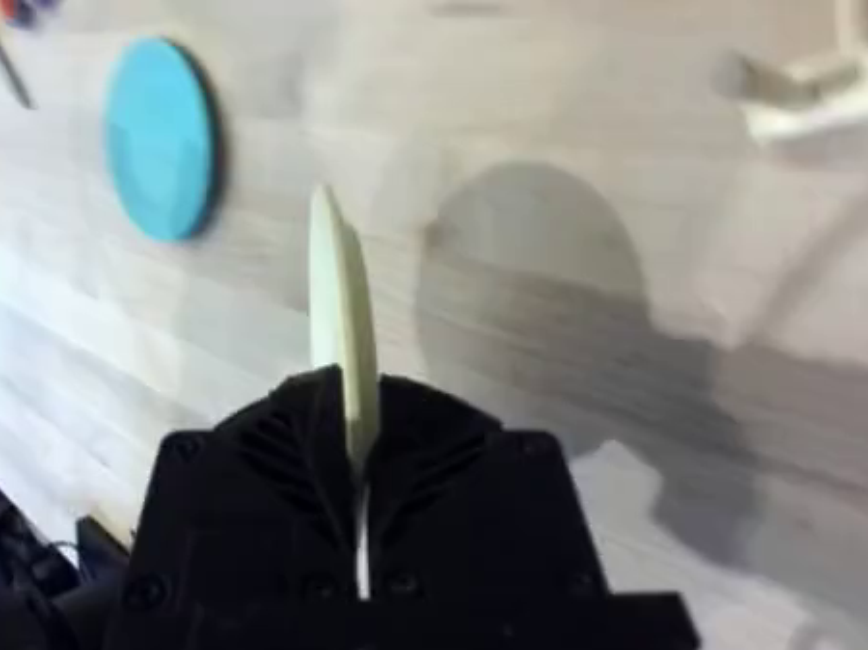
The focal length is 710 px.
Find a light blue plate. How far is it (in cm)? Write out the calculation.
Pixel: (159, 116)
Edge pixels: (160, 39), (160, 238)
Apparent size = 238 − 39 = 199 px
Actual size ≈ 11.2 cm
Distance = focal length × actual size ÷ apparent size = 710 × 11.2 ÷ 199 = 40.0 cm
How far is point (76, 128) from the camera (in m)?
0.499
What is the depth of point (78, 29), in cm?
47.1
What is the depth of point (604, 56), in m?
0.230
